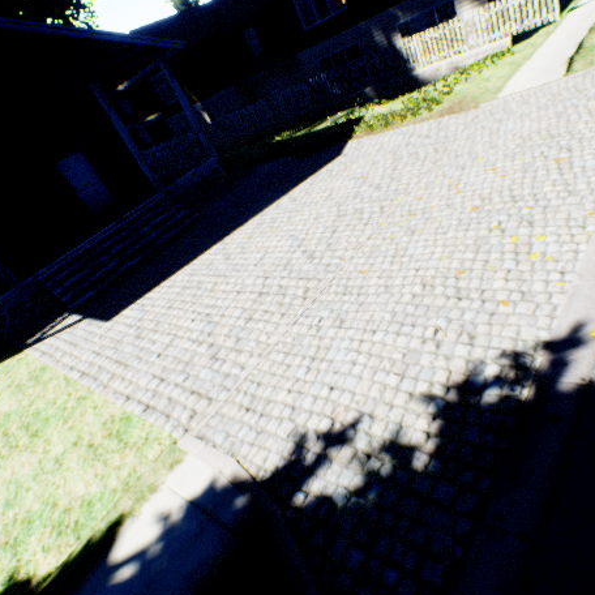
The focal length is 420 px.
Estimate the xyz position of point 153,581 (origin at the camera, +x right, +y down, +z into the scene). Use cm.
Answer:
(-118, 233, 345)

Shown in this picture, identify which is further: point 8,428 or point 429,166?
point 429,166

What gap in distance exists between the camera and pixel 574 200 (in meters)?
5.25

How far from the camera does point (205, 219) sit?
41.7ft

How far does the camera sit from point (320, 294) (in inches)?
244

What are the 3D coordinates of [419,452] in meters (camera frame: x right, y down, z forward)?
(1.00, 1.27, 3.40)

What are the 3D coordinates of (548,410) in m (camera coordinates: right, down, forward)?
(1.96, 0.88, 3.22)

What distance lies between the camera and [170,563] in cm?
352

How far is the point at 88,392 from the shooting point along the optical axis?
6937mm

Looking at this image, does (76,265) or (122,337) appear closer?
(122,337)

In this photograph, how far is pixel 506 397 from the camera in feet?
11.4

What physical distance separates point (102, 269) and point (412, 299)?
31.1 ft

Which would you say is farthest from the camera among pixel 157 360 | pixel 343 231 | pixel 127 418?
pixel 343 231

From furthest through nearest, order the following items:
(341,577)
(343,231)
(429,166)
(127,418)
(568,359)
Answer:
(429,166)
(343,231)
(127,418)
(568,359)
(341,577)

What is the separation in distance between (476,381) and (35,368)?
28.7 feet

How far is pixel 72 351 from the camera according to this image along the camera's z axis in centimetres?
866

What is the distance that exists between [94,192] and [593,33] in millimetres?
17197

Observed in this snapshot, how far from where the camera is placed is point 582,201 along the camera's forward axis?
5.16m

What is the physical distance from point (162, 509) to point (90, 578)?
30.3 inches

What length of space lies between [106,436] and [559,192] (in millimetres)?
6890

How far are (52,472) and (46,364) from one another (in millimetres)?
3900

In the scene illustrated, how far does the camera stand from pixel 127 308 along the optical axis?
9.33m

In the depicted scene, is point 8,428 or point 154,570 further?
point 8,428
